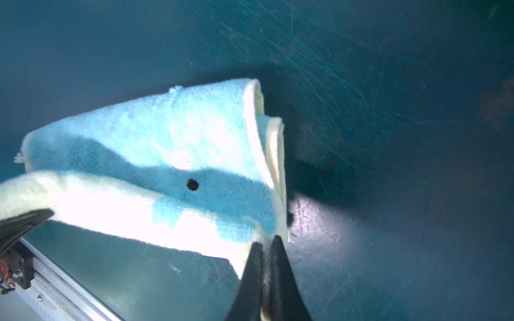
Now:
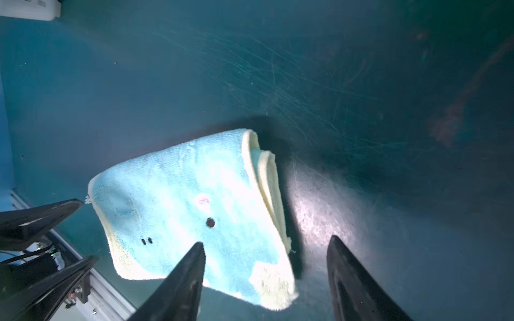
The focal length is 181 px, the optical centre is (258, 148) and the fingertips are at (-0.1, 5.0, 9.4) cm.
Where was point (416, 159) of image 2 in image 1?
[455, 141]
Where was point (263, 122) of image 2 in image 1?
[270, 82]
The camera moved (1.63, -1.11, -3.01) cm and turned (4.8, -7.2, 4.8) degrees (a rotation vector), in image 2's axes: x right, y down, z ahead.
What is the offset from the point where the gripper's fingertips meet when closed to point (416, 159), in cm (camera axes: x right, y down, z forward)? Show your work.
Same point in image 1: (455, 141)
Lens distortion: small
Corrected for the turn = (455, 141) rotated by (-4.8, 7.2, -4.8) degrees = (511, 136)
Disparity in x = 511 - 416 = 95 px
Pixels from centre = 511 - 258 = 253 px
Depth = (focal length * move right - pixels from centre * move ahead) / disparity = (181 * 1.63 - 253 * (-3.01)) / 95 = (295.03 - (-761.53)) / 95 = 1056.56 / 95 = 11.1 cm
Right of the camera = (x - centre x) * depth / focal length = (416 - 258) * 11.1 / 181 = 9.7 cm
Down from the camera = (y - centre y) * depth / focal length = (159 - 148) * 11.1 / 181 = 0.7 cm
From the fingertips = (right, down, depth) - fingertips = (9.7, 0.7, 11.1) - (-0.1, 5.0, 9.4) = (9.8, -4.3, 1.7) cm
Between the fingers? no
